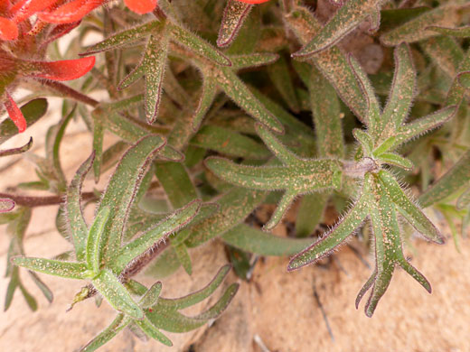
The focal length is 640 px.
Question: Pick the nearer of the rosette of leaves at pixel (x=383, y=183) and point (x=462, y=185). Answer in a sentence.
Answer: Between the rosette of leaves at pixel (x=383, y=183) and point (x=462, y=185), the lens is nearest to the rosette of leaves at pixel (x=383, y=183).

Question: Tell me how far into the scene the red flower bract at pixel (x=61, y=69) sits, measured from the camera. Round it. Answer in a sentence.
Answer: The red flower bract at pixel (x=61, y=69) appears at a camera distance of 5 in.

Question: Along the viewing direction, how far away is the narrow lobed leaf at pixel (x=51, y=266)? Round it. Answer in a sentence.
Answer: In this image, the depth of the narrow lobed leaf at pixel (x=51, y=266) is roughly 5 in.

